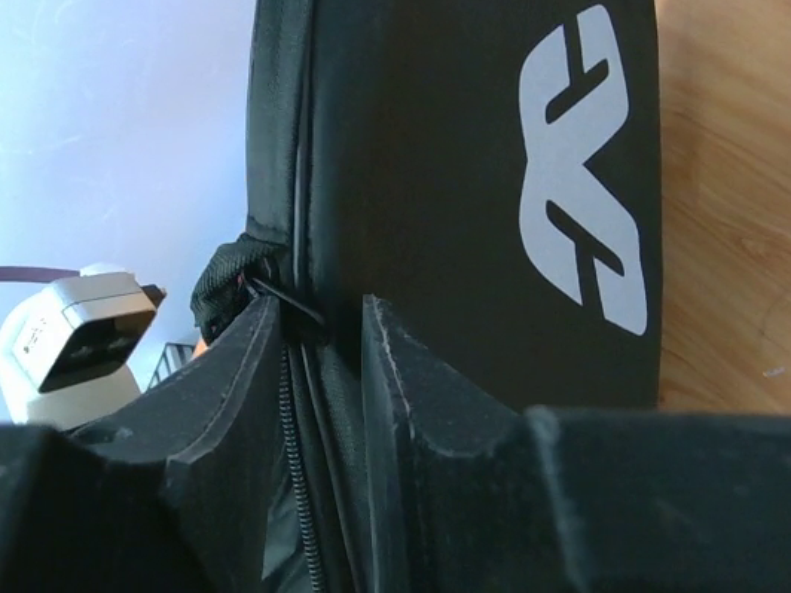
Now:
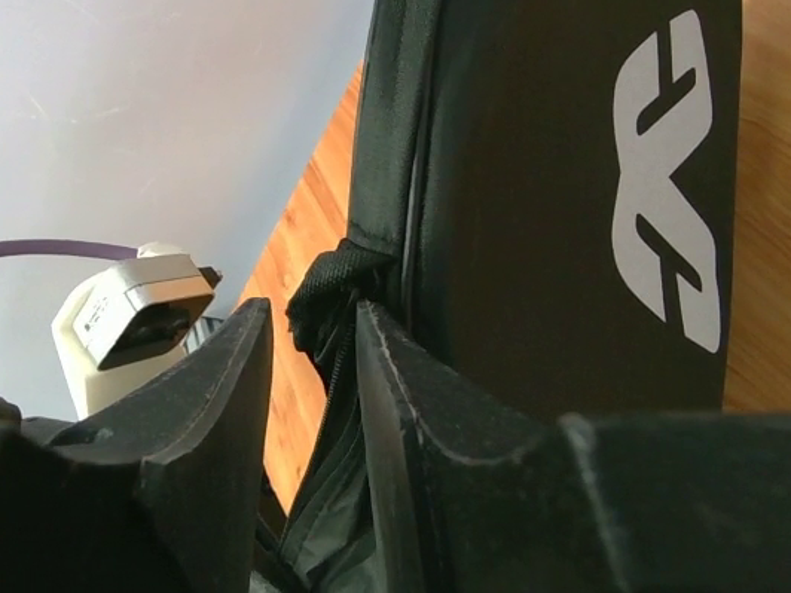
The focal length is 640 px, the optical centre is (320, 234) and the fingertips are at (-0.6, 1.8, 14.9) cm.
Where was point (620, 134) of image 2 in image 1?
[527, 122]
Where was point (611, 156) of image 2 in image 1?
[517, 144]
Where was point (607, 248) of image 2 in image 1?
[514, 233]
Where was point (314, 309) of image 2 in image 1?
[214, 301]
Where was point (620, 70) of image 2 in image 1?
[525, 61]
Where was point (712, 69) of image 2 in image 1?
[626, 60]
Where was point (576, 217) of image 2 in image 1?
[479, 204]
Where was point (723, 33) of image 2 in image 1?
[635, 26]
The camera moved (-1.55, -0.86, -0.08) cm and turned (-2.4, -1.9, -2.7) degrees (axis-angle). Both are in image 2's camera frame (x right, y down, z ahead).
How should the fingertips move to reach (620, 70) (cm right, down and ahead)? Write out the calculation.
Same point in image 1: (525, 61)
Lens distortion: small
With the camera's turn undone = (525, 61) rotated by (2.4, 1.9, 2.7) degrees = (560, 40)
Shift in x = 560 - 620 = -60 px
Pixels from centre = 560 - 320 = 240 px
Depth = (focal length · move right - pixels from centre · move ahead) / shift = (640 · (-1.55) - 240 · (-0.08)) / (-60) = (-992 - (-19.2)) / (-60) = -972.8 / (-60) = 16.2 cm
Right of the camera = (x - centre x) · depth / focal length = (620 - 320) · 16.2 / 640 = 7.6 cm
Down from the camera = (y - centre y) · depth / focal length = (70 - 234) · 16.2 / 640 = -4.2 cm
Offset = (right, down, depth) - fingertips = (7.6, -4.2, 16.2) - (-0.6, 1.8, 14.9) = (8.2, -6.0, 1.3) cm
Between the fingers? no
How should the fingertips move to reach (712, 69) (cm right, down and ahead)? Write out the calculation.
Same point in image 1: (626, 60)
Lens distortion: small
With the camera's turn undone = (626, 60) rotated by (2.4, 1.9, 2.7) degrees = (665, 43)
Shift in x = 665 - 712 = -47 px
Pixels from centre = 665 - 320 = 345 px
Depth = (focal length · move right - pixels from centre · move ahead) / shift = (640 · (-1.55) - 345 · (-0.08)) / (-47) = (-992 - (-27.6)) / (-47) = -964.4 / (-47) = 20.5 cm
Right of the camera ≈ 12.7 cm
Down from the camera ≈ -5.4 cm
Offset = (right, down, depth) - fingertips = (12.7, -5.4, 20.5) - (-0.6, 1.8, 14.9) = (13.3, -7.2, 5.6) cm
Between the fingers? no
